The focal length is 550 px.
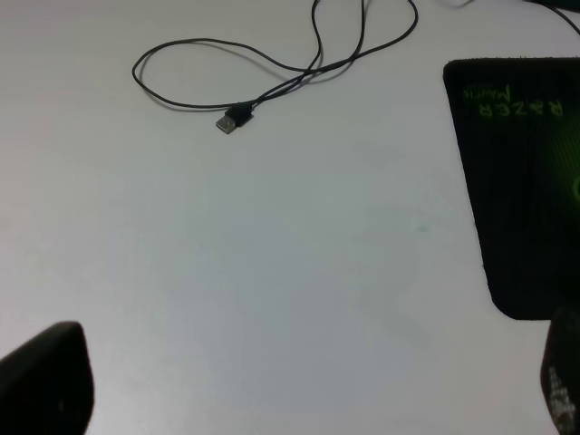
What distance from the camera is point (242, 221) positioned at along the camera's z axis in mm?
409

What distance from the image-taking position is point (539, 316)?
373 mm

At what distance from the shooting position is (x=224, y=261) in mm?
391

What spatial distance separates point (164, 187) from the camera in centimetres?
42.4

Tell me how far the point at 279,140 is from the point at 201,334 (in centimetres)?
17.2

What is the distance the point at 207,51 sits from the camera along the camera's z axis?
1.649 feet

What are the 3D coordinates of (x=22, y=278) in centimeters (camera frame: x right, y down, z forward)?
(-18.8, 4.0, 38.3)

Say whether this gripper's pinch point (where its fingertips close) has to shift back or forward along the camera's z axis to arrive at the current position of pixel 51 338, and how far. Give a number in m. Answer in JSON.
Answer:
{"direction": "back", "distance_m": 0.020}

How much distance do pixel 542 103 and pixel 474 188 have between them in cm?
11.4

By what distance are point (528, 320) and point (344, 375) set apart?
0.431 feet

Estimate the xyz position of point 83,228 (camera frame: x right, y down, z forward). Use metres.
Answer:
(-0.154, 0.006, 0.404)

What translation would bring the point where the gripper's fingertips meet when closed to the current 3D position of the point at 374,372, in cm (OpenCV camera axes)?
(4.7, 6.6, 22.9)

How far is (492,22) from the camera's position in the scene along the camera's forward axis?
532 mm

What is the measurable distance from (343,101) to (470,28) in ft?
0.518

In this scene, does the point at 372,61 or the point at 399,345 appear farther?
the point at 372,61

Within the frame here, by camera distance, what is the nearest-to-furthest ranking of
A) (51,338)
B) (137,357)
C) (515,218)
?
(51,338), (137,357), (515,218)

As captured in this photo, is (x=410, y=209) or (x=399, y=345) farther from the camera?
(x=410, y=209)

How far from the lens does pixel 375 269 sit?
0.390 metres

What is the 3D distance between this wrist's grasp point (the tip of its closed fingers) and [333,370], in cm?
23.8

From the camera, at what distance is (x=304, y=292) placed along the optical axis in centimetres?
38.0

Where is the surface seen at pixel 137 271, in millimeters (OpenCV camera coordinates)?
(-111, 36, 386)

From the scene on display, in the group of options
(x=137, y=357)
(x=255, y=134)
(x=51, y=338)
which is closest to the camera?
(x=51, y=338)

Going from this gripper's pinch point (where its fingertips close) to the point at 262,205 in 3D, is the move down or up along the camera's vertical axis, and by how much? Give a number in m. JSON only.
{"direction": "up", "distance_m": 0.042}

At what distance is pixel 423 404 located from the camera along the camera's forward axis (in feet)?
1.124

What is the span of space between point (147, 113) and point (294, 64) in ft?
0.450

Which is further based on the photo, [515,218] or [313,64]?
[313,64]

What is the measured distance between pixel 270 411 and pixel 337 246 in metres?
0.124
